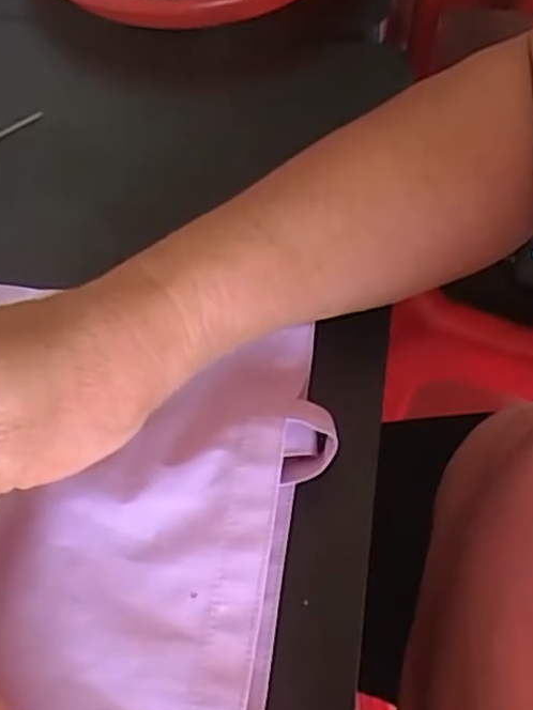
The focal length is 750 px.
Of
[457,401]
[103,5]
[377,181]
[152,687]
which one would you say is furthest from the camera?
[457,401]

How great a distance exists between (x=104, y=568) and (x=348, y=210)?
0.157 m

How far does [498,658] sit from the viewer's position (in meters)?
0.305

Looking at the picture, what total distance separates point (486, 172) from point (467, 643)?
0.209 m

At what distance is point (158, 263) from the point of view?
0.248 metres

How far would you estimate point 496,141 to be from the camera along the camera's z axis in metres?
0.305

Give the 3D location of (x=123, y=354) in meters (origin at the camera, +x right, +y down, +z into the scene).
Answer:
(-0.043, 0.000, 0.225)

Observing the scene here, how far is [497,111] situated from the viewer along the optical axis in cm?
31.1

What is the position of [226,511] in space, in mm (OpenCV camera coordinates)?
(-15, 57, 272)

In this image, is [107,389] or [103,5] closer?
[107,389]

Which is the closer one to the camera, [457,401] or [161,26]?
[161,26]

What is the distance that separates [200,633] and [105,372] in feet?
0.323

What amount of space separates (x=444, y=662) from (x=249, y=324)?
21.2 centimetres

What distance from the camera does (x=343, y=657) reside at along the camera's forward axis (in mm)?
295

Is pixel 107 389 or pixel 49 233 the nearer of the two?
pixel 107 389

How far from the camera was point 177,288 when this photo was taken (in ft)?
0.790

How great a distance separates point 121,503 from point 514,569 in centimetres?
16.3

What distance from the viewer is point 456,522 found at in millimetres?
408

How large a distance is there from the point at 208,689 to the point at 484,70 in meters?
0.278

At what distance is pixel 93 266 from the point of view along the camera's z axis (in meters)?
0.392

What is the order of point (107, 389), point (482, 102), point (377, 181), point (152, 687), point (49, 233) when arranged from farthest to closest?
point (49, 233) → point (482, 102) → point (377, 181) → point (152, 687) → point (107, 389)

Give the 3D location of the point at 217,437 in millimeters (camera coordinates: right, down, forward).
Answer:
(-19, 32, 285)

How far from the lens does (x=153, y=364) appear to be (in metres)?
0.231
